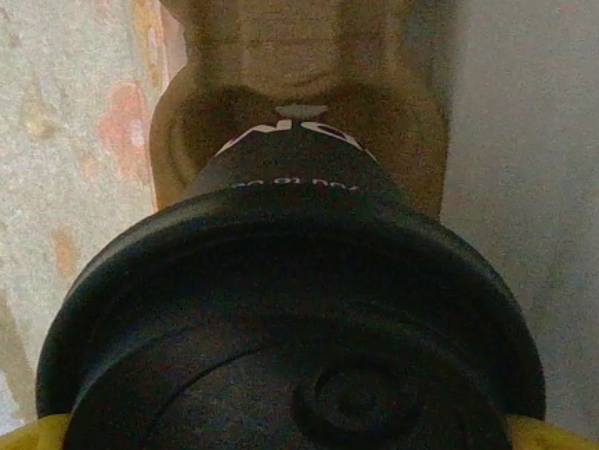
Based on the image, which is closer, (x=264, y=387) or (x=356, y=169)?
(x=264, y=387)

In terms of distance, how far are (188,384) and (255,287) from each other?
1.6cm

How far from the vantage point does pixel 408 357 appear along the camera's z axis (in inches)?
2.67

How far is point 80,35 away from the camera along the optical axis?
16.5 cm

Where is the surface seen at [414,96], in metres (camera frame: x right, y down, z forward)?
(0.039, -0.044, 0.190)

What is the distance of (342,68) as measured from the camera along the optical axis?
18.6 centimetres

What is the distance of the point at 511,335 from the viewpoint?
82 mm

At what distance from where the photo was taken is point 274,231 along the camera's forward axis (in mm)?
76

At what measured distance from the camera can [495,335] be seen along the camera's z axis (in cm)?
8.2

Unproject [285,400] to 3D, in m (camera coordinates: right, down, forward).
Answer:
(-0.002, 0.024, 0.072)

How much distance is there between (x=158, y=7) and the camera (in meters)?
0.198

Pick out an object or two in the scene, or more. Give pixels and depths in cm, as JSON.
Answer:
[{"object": "takeout coffee", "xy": [293, 396], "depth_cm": 7.1}, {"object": "brown cardboard cup carrier", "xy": [300, 36], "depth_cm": 18.0}]

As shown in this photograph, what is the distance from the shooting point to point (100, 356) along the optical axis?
0.073 m

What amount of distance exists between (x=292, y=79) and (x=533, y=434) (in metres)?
0.139

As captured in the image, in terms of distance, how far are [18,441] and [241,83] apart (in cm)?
14.3

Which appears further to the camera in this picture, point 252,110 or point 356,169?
point 252,110

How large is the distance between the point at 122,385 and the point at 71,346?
0.054 ft
